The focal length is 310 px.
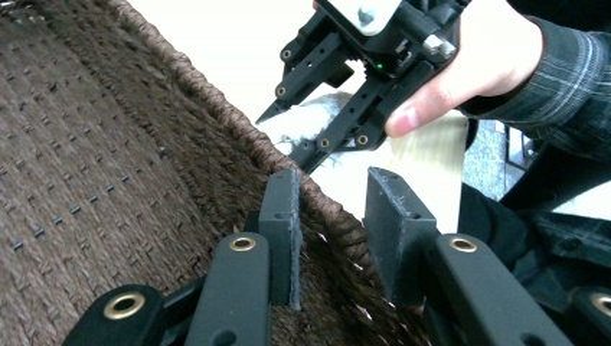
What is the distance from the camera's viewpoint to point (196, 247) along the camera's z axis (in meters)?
0.199

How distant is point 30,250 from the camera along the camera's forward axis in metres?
0.180

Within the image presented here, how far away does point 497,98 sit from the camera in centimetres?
22.0

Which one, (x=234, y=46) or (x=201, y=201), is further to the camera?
(x=234, y=46)

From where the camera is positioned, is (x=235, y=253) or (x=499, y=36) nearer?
(x=235, y=253)

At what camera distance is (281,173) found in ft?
0.310

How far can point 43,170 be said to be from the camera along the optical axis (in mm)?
204

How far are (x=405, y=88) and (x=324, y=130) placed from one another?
0.049 m

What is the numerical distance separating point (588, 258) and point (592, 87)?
6.97 inches

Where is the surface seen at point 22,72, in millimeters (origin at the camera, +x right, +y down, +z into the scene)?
(-215, -76, 235)

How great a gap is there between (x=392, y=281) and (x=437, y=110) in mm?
110

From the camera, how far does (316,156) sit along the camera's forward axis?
18.7cm

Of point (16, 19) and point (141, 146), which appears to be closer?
point (141, 146)

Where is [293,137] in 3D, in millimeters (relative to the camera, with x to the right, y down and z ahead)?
(-7, -21, 187)

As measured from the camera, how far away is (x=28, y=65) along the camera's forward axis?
23.8 centimetres

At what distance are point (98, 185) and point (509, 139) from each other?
5.073 ft

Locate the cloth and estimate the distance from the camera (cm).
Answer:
(324, 108), 19.4 cm

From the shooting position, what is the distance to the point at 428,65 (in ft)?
0.485
